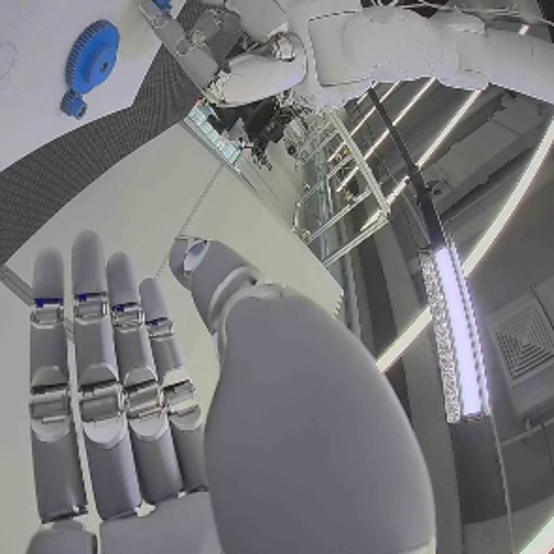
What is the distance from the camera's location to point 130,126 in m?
0.376

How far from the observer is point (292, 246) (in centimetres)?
127.6

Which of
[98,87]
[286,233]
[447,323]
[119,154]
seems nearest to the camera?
[98,87]

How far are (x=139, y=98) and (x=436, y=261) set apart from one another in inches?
28.90

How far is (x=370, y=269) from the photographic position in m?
2.539

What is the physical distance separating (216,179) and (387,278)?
187.3cm

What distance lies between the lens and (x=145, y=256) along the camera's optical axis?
0.928 meters

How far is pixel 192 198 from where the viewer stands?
1.057m

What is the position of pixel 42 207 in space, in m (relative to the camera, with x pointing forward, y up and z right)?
(0.236, 0.090, -0.295)

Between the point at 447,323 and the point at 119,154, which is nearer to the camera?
the point at 119,154

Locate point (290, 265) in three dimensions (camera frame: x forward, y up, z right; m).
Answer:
(1.261, 0.044, 0.065)

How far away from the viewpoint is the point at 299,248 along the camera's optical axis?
129.4 centimetres

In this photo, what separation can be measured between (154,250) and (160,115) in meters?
0.562

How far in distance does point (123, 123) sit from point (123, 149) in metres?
0.089

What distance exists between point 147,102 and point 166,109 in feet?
0.443

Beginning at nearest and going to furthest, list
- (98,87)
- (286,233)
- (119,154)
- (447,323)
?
(98,87), (119,154), (447,323), (286,233)

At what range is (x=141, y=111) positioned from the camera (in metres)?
0.381

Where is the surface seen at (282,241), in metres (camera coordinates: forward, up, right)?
(1.252, 0.139, 0.029)

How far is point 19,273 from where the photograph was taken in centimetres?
65.1

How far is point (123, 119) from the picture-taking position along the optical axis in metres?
0.329

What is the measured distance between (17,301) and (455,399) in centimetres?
145.4
